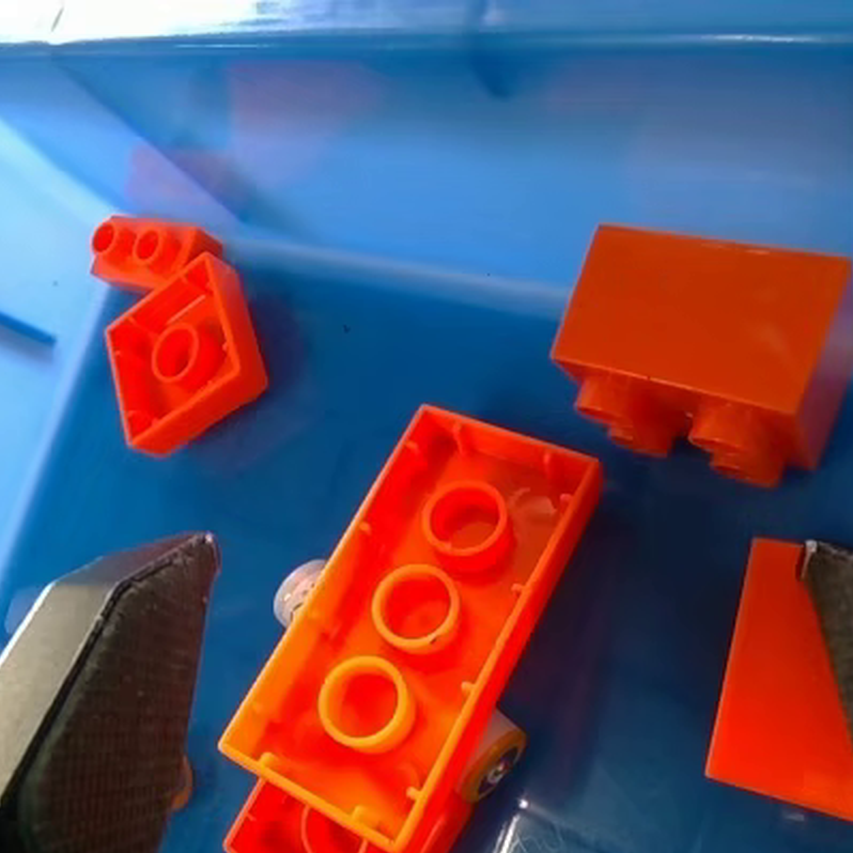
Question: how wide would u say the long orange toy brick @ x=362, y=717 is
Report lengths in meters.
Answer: 0.033m

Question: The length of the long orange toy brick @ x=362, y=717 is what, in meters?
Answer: 0.065m

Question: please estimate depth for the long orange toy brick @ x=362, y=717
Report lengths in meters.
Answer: 0.130m

